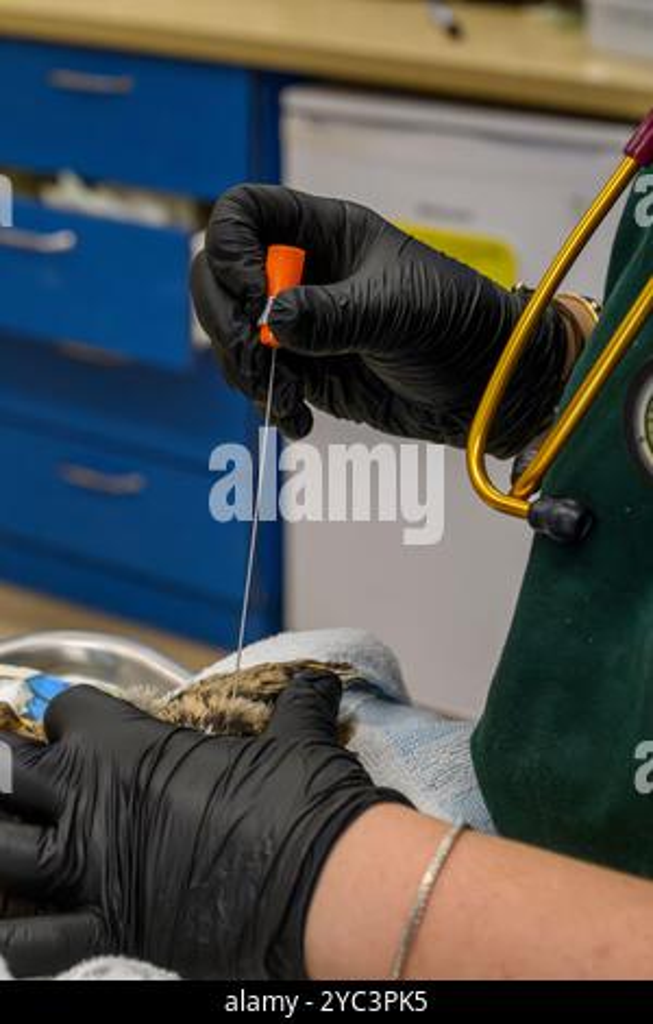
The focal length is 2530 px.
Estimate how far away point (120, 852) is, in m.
0.895
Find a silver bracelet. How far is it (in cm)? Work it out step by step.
Location: (423, 900)
Endpoints: (390, 979), (458, 824)
Size in pixels = √((458 - 390)² + (979 - 824)²) = 169 px
Physical size ≈ 5.8 cm
Depth = focal length · physical size / size in pixels = 2530 · 5.8 / 169 = 86.8 cm
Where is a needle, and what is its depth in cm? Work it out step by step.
Location: (279, 282)
Endpoints: (236, 669), (284, 247)
Size in pixels = √((284 - 236)² + (669 - 247)²) = 425 px
Physical size ≈ 17.3 cm
Depth = focal length · physical size / size in pixels = 2530 · 17.3 / 425 = 103.0 cm
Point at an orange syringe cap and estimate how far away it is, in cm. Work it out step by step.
Location: (281, 282)
Endpoints: (264, 343), (290, 247)
Size in pixels = √((290 - 264)² + (343 - 247)²) = 99 px
Physical size ≈ 4.1 cm
Depth = focal length · physical size / size in pixels = 2530 · 4.1 / 99 = 104.8 cm
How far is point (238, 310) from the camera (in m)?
1.051
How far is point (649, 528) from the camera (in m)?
0.945
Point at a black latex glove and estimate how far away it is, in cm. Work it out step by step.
Location: (366, 325)
Endpoints: (201, 256), (553, 404)
Size in pixels = √((553 - 201)² + (404 - 256)²) = 382 px
Physical size ≈ 16.4 cm
Depth = focal length · physical size / size in pixels = 2530 · 16.4 / 382 = 108.6 cm
